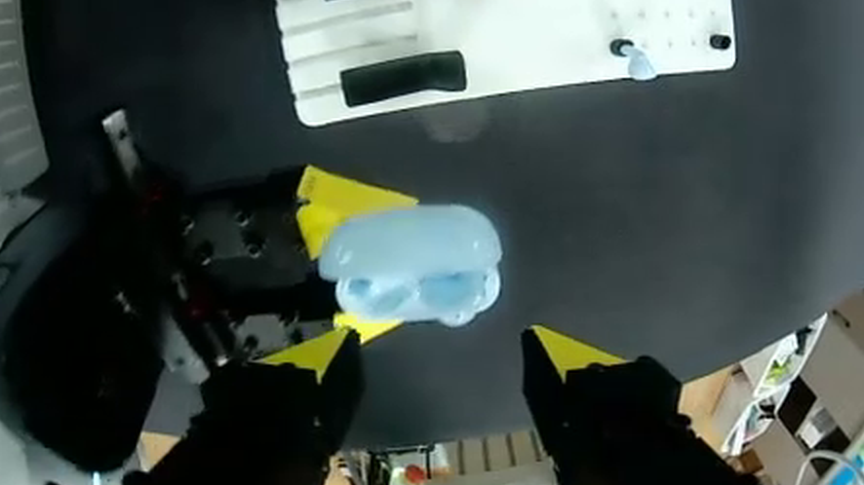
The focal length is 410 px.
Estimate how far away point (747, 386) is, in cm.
120.6
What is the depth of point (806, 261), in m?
0.32
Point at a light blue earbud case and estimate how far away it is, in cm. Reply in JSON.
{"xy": [426, 267], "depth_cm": 10.1}
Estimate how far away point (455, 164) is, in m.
0.26
